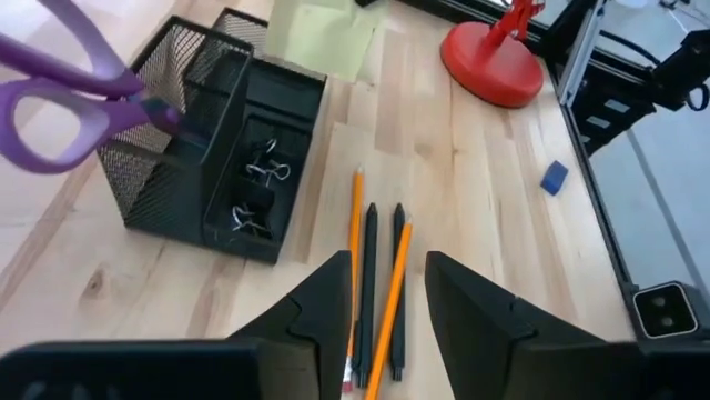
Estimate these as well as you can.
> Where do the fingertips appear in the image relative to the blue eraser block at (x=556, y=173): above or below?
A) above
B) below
B)
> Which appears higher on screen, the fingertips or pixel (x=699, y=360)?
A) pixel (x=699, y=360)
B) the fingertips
B)
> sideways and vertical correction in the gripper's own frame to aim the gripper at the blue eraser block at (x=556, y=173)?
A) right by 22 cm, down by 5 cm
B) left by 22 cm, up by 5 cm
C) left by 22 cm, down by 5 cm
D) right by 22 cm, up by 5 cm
A)
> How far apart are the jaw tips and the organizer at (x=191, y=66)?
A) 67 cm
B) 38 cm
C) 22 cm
C)
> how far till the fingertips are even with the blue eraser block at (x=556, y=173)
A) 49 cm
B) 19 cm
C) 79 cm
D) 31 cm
D)
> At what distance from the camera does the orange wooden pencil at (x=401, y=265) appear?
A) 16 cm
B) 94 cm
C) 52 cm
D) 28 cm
D)
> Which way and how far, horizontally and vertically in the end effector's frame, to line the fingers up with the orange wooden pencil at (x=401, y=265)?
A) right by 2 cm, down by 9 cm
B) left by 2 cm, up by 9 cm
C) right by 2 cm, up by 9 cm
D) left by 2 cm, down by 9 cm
A)
